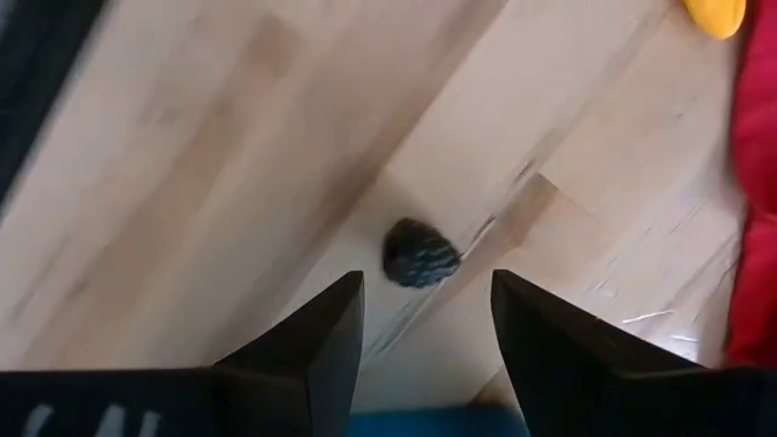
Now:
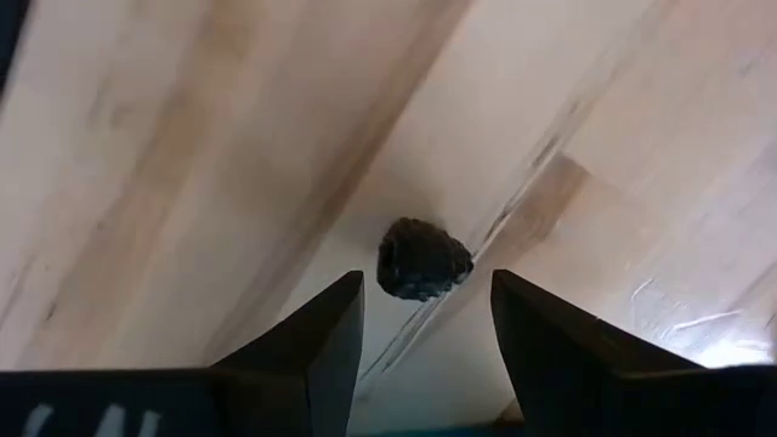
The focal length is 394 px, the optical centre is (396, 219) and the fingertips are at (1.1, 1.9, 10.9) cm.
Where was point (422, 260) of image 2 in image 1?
[420, 254]
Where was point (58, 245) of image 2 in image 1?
[94, 229]
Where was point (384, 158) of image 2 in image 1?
[392, 168]
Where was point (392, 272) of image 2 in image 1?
[396, 261]
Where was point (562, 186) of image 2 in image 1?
[537, 199]
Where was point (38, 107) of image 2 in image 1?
[96, 103]
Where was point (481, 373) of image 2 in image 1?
[463, 357]
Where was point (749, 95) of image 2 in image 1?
[679, 138]
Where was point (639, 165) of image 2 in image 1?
[598, 186]
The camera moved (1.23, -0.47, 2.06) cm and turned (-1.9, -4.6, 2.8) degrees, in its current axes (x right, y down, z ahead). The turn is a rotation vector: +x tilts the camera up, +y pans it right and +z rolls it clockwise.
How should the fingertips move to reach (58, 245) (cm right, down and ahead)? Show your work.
Same point in image 1: (94, 229)
Lens distortion: small
With the camera's turn undone = (94, 229) rotated by (1.9, 4.6, -2.8) degrees = (142, 229)
Parallax in x = 142 - 58 = 84 px
Pixels from centre = 142 - 396 = -254 px
Depth = (focal length * move right - pixels from centre * move ahead) / parallax = (394 * 1.23 - (-254) * 2.06) / 84 = (484.62 - (-523.24)) / 84 = 1007.86 / 84 = 12.0 cm
Right of the camera = (x - centre x) * depth / focal length = (58 - 396) * 12.0 / 394 = -10.3 cm
Down from the camera = (y - centre y) * depth / focal length = (245 - 219) * 12.0 / 394 = 0.8 cm
From the fingertips = (right, down, depth) - fingertips = (-10.3, 0.8, 12.0) - (1.1, 1.9, 10.9) = (-11.4, -1.1, 1.1) cm
Between the fingers? no
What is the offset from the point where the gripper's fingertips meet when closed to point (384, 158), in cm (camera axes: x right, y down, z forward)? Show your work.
Same point in image 1: (392, 168)
Lens distortion: small
With the camera's turn undone = (392, 168) rotated by (1.9, 4.6, -2.8) degrees = (421, 154)
Parallax in x = 421 - 384 = 37 px
Pixels from centre = 421 - 396 = 25 px
Depth = (focal length * move right - pixels from centre * move ahead) / parallax = (394 * 1.23 - 25 * 2.06) / 37 = (484.62 - 51.5) / 37 = 433.12 / 37 = 11.7 cm
Right of the camera = (x - centre x) * depth / focal length = (384 - 396) * 11.7 / 394 = -0.4 cm
Down from the camera = (y - centre y) * depth / focal length = (158 - 219) * 11.7 / 394 = -1.8 cm
From the fingertips = (right, down, depth) - fingertips = (-0.4, -1.8, 11.7) - (1.1, 1.9, 10.9) = (-1.5, -3.7, 0.8) cm
Between the fingers? no
